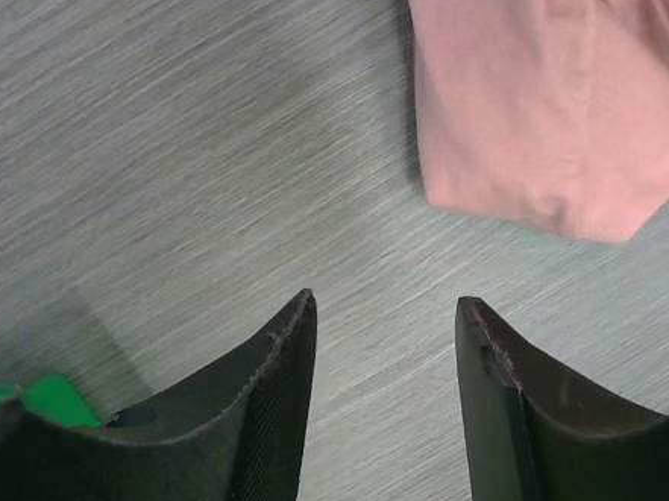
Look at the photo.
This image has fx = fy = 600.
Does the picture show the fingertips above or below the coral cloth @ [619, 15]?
The fingertips appear below the coral cloth @ [619, 15] in the picture.

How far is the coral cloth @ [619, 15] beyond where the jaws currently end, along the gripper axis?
The forward offset of the coral cloth @ [619, 15] from the gripper's fingertips along the gripper's pointing direction is 160 mm.

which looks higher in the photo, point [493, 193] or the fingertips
Point [493, 193] is higher in the photo.

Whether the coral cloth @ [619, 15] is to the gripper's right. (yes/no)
Yes

